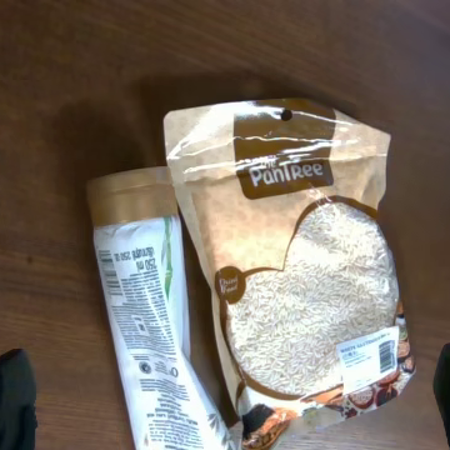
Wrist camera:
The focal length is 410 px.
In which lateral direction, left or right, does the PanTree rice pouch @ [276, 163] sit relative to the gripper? right
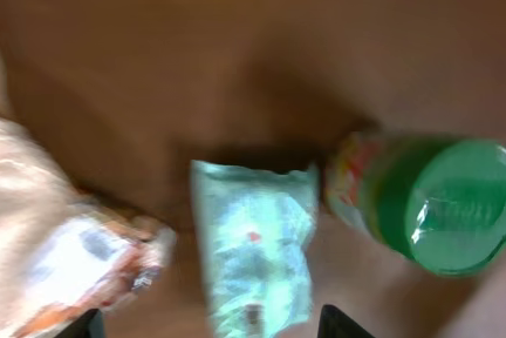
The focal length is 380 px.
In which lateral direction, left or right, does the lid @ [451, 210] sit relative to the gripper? right
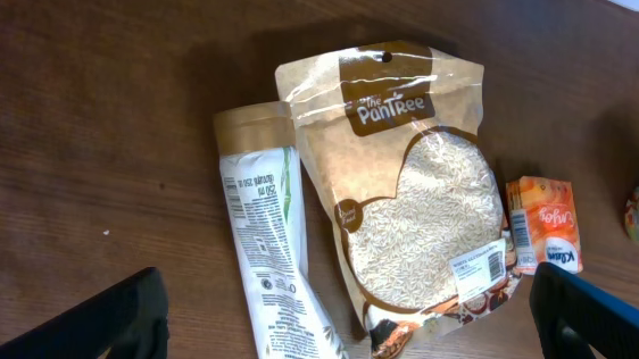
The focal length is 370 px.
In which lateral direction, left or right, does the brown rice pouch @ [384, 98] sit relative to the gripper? right
